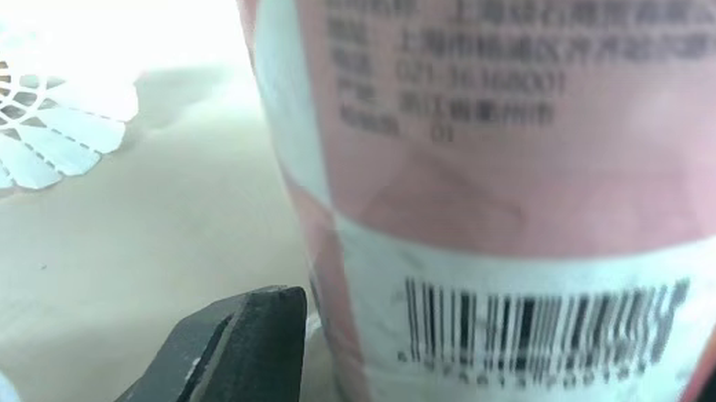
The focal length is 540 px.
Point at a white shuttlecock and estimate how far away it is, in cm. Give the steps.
Pixel: (64, 101)
Edges: (64, 35), (64, 176)
Span in the image = 176 − 35 = 141 px
Physical span ≈ 3.9 cm
Distance = focal length × physical span ÷ span in the image = 540 × 3.9 ÷ 141 = 14.9 cm
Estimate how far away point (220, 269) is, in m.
0.117
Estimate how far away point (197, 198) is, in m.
0.137
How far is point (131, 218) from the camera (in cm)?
13.3
